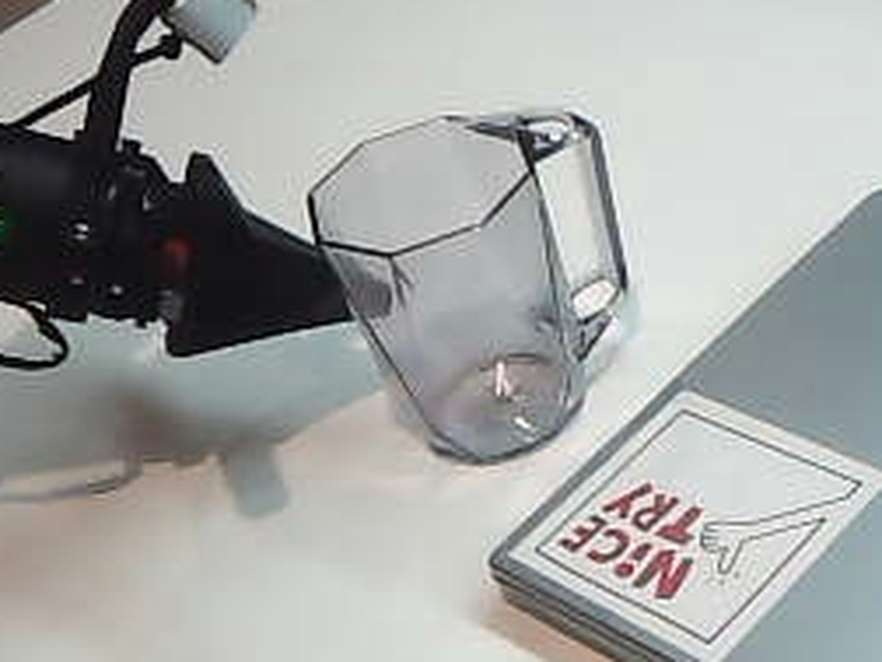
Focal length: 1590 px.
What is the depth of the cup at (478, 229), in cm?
56.9
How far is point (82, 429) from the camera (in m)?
0.654
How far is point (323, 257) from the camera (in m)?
0.576
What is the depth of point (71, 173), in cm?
52.4
